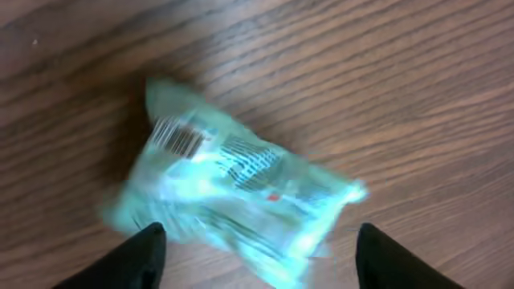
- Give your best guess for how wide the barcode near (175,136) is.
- 0.014 metres
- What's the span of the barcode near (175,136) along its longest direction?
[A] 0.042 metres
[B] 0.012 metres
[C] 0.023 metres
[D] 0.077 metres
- C
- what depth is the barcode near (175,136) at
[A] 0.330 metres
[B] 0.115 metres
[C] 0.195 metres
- B
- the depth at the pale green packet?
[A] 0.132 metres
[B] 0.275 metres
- A
